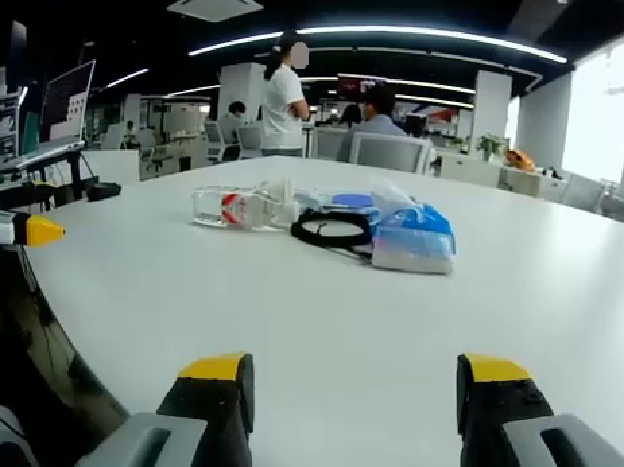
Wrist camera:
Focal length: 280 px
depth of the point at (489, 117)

174.4 inches, roughly.

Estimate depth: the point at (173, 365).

7.0 inches.

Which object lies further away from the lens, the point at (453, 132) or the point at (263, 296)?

The point at (453, 132) is deeper.

